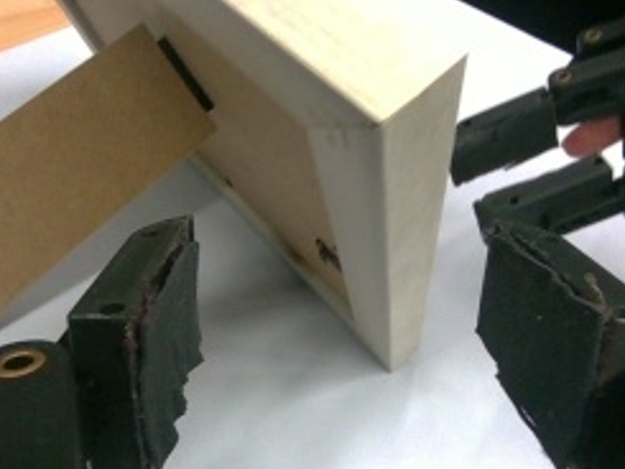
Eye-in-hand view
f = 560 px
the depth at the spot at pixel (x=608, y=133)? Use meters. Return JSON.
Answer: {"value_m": 0.218}
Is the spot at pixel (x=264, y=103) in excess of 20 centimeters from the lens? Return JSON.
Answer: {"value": false}
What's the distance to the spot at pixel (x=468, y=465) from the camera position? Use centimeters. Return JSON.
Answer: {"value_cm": 23.8}
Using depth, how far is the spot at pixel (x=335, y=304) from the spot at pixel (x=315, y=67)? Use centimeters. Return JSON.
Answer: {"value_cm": 18.6}
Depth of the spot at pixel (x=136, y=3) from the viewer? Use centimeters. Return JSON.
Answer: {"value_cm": 16.0}
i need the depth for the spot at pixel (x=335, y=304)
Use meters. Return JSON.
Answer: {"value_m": 0.264}
